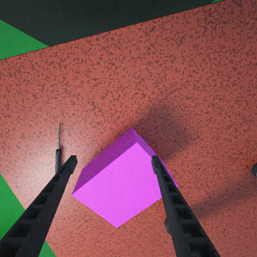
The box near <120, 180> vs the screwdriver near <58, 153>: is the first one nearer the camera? Yes
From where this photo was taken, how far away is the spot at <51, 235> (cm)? 39.7 centimetres
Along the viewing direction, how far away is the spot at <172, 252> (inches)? 18.6 inches
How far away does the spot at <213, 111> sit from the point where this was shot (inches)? 12.2 inches
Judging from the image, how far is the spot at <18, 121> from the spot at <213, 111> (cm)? 44.6 centimetres
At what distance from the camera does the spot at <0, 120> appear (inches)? 10.7 inches
